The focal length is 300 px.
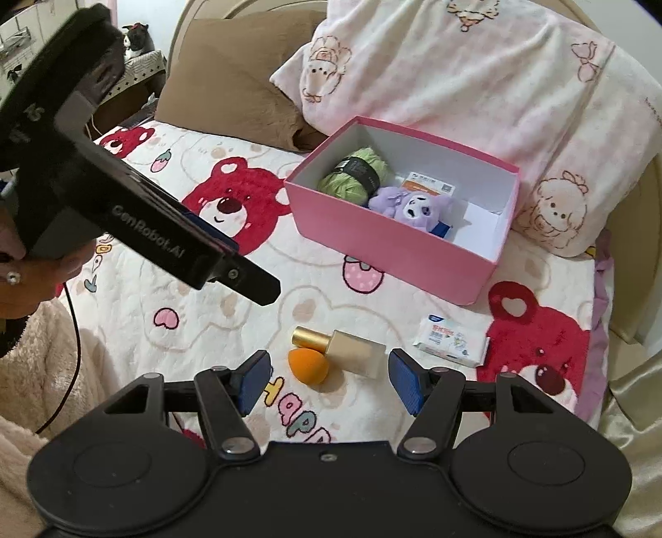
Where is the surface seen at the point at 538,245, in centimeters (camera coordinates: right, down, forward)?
(35.1, -6.8, 42.4)

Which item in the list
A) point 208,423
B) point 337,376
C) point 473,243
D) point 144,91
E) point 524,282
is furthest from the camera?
point 144,91

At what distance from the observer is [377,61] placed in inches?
16.13

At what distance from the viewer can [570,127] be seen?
297mm

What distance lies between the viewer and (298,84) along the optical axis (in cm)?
50.8

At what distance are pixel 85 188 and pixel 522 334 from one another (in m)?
0.445

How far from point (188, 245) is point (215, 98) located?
70.5 cm

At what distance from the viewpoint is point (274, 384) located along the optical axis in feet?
1.136

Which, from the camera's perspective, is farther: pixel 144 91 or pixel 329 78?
pixel 144 91

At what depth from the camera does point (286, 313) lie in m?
0.401

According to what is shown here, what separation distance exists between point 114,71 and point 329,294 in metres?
0.353

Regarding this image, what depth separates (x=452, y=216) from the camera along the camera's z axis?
0.463m

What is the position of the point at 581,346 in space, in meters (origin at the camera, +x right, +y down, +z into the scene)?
(0.355, 0.085, 0.317)

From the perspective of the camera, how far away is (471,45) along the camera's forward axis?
32.0cm

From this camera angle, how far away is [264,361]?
127 millimetres

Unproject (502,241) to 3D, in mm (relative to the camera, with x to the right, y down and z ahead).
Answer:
(196, -51, 306)

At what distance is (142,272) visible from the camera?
1.449 ft

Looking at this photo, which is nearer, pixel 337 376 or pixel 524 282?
pixel 337 376

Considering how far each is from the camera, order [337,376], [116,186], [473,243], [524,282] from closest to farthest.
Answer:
[116,186] < [337,376] < [524,282] < [473,243]

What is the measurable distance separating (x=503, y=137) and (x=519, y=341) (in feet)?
0.988

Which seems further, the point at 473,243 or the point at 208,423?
the point at 473,243

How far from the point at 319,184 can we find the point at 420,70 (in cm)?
26.0

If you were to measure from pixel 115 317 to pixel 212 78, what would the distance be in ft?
2.001
